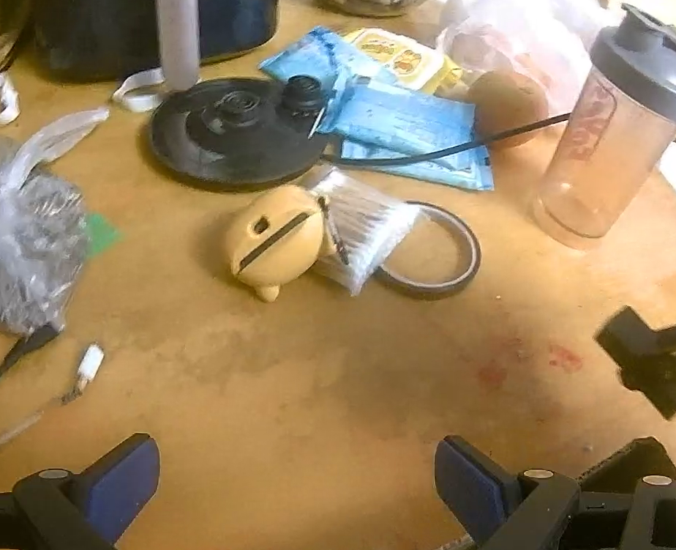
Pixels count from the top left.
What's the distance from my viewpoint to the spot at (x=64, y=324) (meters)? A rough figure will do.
0.30 meters.
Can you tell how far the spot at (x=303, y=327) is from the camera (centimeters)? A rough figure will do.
32 centimeters.
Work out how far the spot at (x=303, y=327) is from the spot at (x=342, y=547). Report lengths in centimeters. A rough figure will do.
13 centimeters.
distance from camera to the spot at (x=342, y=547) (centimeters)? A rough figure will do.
25 centimeters.
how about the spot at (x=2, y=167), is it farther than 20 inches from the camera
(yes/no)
No.
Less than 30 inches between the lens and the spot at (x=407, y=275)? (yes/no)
Yes.
